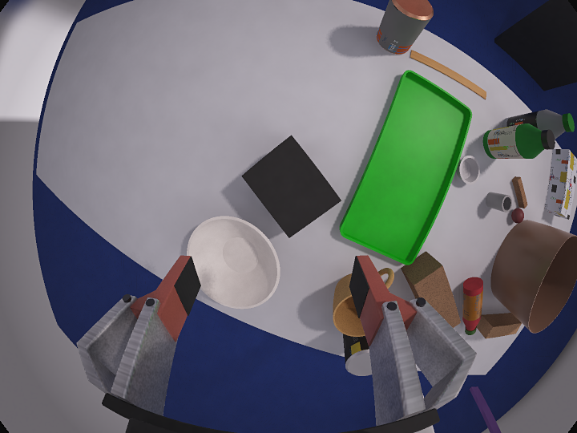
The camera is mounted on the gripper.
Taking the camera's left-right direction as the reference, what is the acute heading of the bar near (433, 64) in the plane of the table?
16°

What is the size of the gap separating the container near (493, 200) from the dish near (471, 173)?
5.6cm

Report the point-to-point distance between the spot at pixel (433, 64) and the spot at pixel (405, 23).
13.1cm

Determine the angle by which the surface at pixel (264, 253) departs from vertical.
48°

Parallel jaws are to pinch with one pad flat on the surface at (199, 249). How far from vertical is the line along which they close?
50°

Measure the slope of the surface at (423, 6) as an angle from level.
0°

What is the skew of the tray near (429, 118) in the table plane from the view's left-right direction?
67°

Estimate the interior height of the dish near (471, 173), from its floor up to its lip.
1.7cm

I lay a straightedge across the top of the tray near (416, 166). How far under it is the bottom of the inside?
1.6cm

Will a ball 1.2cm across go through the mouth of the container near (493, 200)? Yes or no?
Yes

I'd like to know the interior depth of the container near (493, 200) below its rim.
4.7cm

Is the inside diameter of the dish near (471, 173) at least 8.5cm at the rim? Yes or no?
No

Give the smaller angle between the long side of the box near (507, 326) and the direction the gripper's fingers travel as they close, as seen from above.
9°

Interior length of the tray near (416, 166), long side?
30.7cm

